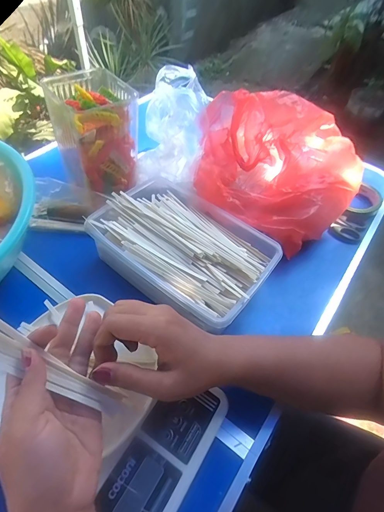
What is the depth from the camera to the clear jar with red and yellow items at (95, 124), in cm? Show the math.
Edges: (98, 67), (97, 195)
True size across the view ≈ 19.5 cm
Apparent size = √((98 - 97)² + (195 - 67)²) = 128 px
Focal length ≈ 300 px
Depth = focal length × true size / apparent size = 300 × 19.5 / 128 = 45.7 cm
